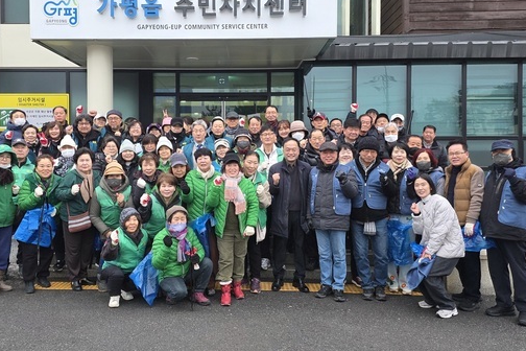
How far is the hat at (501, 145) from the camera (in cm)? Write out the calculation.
Edges: (491, 147), (514, 144)
Real size ≈ 21.7 cm
Apparent size = √((514 - 491)² + (147 - 144)²) = 23 px
Focal length ≈ 490 px
Depth = focal length · real size / apparent size = 490 · 21.7 / 23 = 462.3 cm
